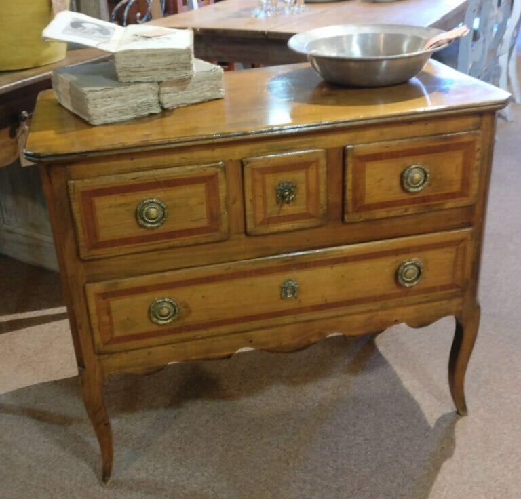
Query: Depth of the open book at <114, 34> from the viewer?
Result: Around 249 centimeters.
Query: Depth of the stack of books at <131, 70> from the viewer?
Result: Around 233 centimeters.
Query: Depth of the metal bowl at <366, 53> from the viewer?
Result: Around 265 centimeters.
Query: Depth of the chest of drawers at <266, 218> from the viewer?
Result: Around 238 centimeters.
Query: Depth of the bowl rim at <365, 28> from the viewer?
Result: Around 266 centimeters.
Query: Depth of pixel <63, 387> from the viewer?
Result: Around 301 centimeters.
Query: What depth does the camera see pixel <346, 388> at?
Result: Depth: 295 centimeters.
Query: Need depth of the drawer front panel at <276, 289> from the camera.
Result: The drawer front panel at <276, 289> sits about 247 centimeters away.
